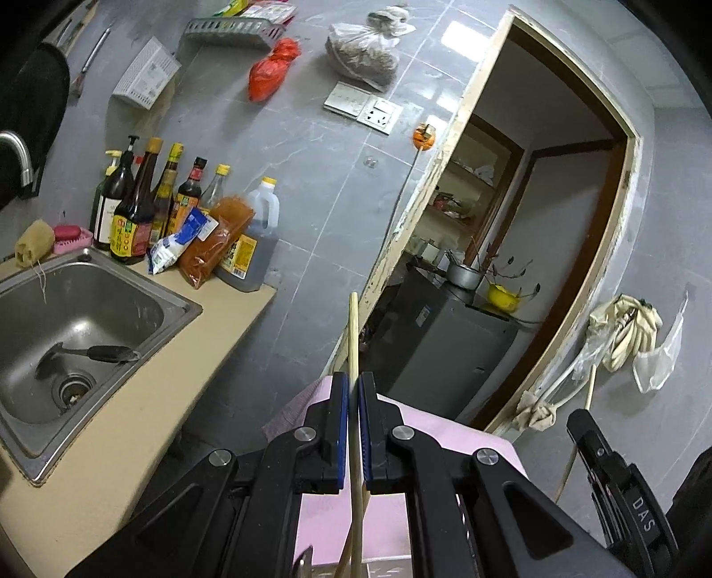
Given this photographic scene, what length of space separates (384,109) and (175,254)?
22.17 inches

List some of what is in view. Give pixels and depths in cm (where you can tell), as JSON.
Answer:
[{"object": "steel sink", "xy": [178, 307], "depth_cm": 40.7}, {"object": "pale wooden chopstick", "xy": [353, 333]}]

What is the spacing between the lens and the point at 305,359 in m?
0.75

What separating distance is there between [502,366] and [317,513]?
4.165 feet

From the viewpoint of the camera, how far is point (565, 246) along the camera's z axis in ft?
3.38

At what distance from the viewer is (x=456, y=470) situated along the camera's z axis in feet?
0.22

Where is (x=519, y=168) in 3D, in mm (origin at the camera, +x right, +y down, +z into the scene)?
(1257, -1060, 1575)

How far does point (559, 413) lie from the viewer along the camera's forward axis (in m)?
0.74

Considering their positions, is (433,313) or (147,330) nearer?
(147,330)

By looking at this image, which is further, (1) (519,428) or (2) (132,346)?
(1) (519,428)

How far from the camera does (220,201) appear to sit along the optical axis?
548mm

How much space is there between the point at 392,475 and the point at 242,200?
60.3 cm

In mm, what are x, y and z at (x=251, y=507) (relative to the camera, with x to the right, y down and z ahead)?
(-23, 46, 48)

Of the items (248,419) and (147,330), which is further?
(248,419)

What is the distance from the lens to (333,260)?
65.4 cm

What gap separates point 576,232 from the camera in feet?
3.16

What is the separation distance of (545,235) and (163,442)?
5.589ft

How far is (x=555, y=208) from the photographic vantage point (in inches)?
45.67
